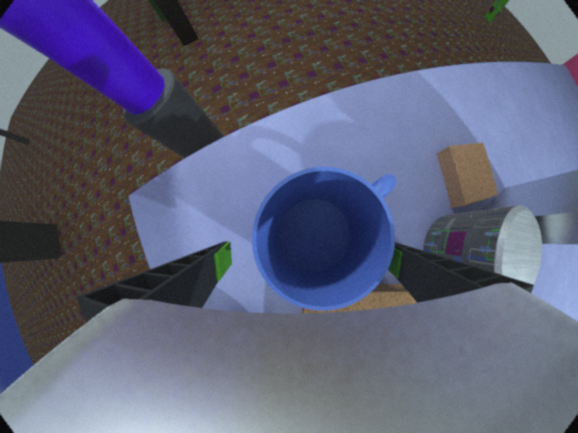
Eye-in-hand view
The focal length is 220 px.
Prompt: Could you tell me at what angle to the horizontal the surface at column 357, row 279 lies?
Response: 89 deg.

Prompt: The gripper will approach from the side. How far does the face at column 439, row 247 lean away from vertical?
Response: 0 deg.

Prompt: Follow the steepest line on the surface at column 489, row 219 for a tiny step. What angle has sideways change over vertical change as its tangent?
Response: 0 deg.

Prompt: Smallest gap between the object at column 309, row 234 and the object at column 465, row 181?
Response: 10 centimetres.

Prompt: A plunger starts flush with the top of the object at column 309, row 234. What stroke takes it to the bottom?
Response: 9 centimetres.

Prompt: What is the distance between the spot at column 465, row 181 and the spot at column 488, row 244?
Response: 10 centimetres.

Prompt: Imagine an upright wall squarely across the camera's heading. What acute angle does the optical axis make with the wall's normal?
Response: 85 deg.

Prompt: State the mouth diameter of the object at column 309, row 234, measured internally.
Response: 7 centimetres.

